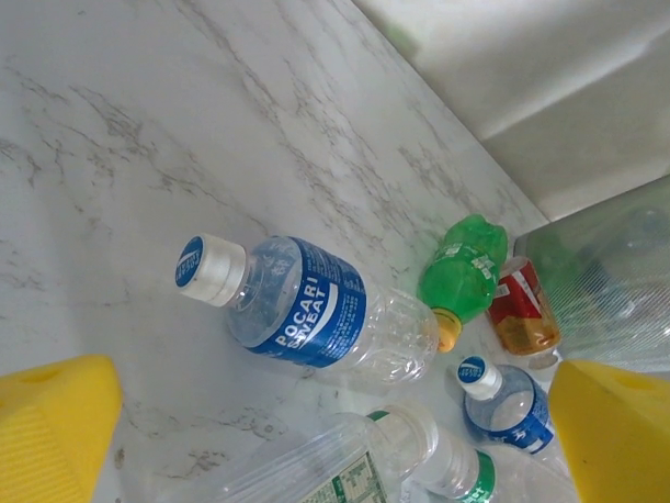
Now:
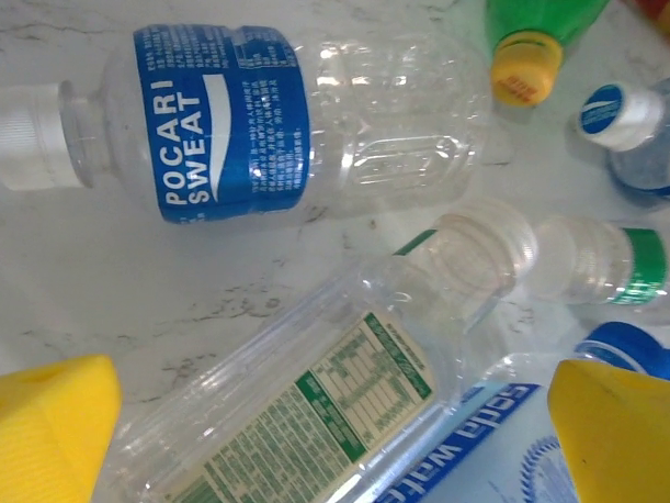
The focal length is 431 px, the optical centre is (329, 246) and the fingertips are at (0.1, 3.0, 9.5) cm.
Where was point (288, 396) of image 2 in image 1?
[327, 488]
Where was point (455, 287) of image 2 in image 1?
[400, 452]
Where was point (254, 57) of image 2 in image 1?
[350, 282]
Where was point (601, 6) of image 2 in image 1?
[481, 310]
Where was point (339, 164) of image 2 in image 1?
[363, 354]
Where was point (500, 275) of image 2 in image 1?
[420, 453]
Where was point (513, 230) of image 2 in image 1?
[430, 428]
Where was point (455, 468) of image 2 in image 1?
out of view
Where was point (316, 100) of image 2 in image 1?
[367, 315]
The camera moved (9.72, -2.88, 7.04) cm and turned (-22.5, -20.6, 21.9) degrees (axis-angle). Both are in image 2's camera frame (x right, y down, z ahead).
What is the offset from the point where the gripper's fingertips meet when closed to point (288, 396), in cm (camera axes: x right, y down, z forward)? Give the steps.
In image 1: (327, 488)
Lens distortion: small
Corrected for the turn = (327, 488) rotated by (22.5, 20.6, -21.9) degrees = (536, 267)
Disparity in x = 536 - 288 = 248 px
Pixels from centre = 536 - 329 = 207 px
Depth = (focal length * move right - pixels from centre * move ahead) / disparity = (431 * 9.72 - 207 * 7.04) / 248 = (4189.32 - 1457.28) / 248 = 2732.04 / 248 = 11.0 cm
Right of the camera = (x - centre x) * depth / focal length = (288 - 329) * 11.0 / 431 = -1.0 cm
Down from the camera = (y - centre y) * depth / focal length = (396 - 246) * 11.0 / 431 = 3.8 cm
Offset = (right, down, depth) - fingertips = (-1.0, 3.8, 11.0) - (0.1, 3.0, 9.5) = (-1.1, 0.8, 1.5) cm
Is that point where the fingertips would close? maybe
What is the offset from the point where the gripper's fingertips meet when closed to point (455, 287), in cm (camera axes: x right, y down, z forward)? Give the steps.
In image 1: (400, 452)
Lens distortion: small
Corrected for the turn = (400, 452) rotated by (22.5, 20.6, -21.9) degrees = (608, 214)
Disparity in x = 608 - 455 = 153 px
Pixels from centre = 608 - 329 = 279 px
Depth = (focal length * move right - pixels from centre * move ahead) / disparity = (431 * 9.72 - 279 * 7.04) / 153 = (4189.32 - 1964.16) / 153 = 2225.16 / 153 = 14.5 cm
Right of the camera = (x - centre x) * depth / focal length = (455 - 329) * 14.5 / 431 = 4.2 cm
Down from the camera = (y - centre y) * depth / focal length = (287 - 246) * 14.5 / 431 = 1.4 cm
Offset = (right, down, depth) - fingertips = (4.2, 1.4, 14.5) - (0.1, 3.0, 9.5) = (4.1, -1.6, 5.0) cm
Is that point where the fingertips would close? no
